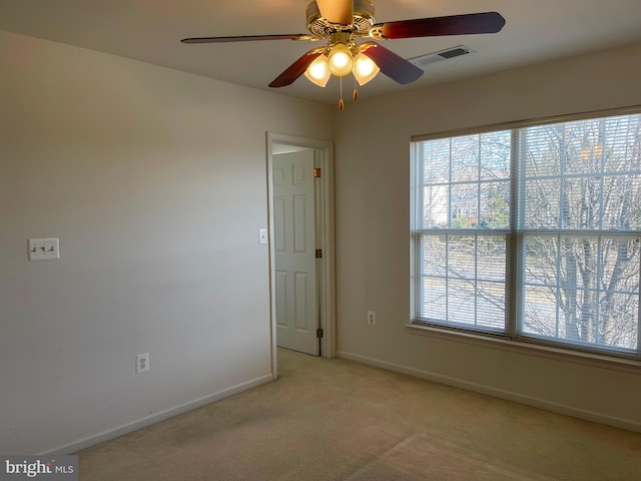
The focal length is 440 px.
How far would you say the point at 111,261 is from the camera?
2.70 meters

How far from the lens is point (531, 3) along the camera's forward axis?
2.08 metres

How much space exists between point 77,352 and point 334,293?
227 centimetres

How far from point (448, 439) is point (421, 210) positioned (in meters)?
1.75

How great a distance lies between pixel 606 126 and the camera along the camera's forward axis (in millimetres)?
2764

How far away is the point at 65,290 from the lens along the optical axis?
2512 mm

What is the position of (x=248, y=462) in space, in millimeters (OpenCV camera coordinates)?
(-395, 1222, 2416)

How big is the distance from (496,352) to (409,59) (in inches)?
85.3

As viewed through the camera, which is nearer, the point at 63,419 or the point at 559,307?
the point at 63,419

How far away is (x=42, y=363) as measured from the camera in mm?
2436

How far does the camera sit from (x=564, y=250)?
2.94 meters

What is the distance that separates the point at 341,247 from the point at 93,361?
2276 mm

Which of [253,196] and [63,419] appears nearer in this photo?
[63,419]

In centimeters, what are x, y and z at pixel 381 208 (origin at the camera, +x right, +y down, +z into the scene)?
(53, -28, 383)

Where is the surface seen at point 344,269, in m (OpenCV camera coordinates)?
(0.22, 0.27, 4.16)

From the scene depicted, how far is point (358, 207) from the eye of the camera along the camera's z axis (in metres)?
4.00

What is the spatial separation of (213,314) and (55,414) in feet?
3.71

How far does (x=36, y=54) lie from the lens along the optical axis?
7.84 ft

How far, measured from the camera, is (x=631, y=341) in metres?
2.74

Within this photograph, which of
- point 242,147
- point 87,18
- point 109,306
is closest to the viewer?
point 87,18

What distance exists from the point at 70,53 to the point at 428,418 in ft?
10.3

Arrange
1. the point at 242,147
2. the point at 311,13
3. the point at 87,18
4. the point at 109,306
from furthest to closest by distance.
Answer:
the point at 242,147, the point at 109,306, the point at 87,18, the point at 311,13

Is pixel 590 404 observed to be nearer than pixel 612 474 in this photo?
No
